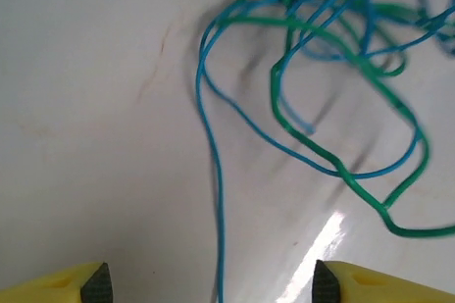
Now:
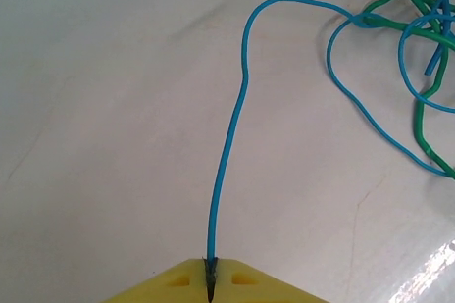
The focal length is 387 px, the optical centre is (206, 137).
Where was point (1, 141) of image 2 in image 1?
out of view
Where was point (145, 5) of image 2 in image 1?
out of view
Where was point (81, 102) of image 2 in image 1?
out of view
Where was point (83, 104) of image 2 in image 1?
out of view
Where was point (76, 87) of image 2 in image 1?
out of view
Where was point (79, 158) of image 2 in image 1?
out of view
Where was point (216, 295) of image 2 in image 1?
on the gripper
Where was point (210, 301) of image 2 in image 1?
on the gripper
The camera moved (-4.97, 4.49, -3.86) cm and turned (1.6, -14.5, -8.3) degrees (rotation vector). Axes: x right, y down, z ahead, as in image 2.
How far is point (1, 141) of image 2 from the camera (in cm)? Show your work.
Same point in image 1: out of view, so can't triangulate
Depth by eye ~ 16.9 cm
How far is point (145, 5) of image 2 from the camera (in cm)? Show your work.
Same point in image 1: out of view, so can't triangulate
Depth by eye ~ 18.7 cm
